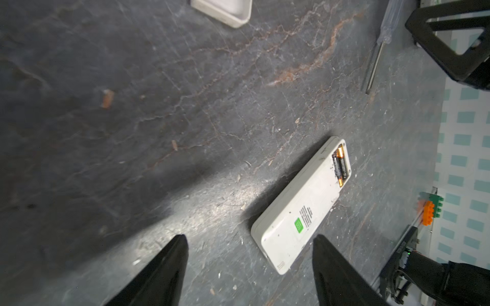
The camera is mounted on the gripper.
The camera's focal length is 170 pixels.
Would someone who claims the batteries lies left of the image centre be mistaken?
Yes.
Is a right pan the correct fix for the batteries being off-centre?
Yes.
